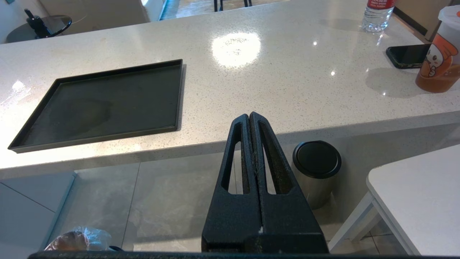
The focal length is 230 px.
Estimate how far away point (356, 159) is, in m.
0.881
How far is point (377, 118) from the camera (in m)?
0.427
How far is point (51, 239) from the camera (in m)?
1.169
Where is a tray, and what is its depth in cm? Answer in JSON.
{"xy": [100, 100], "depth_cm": 54.9}
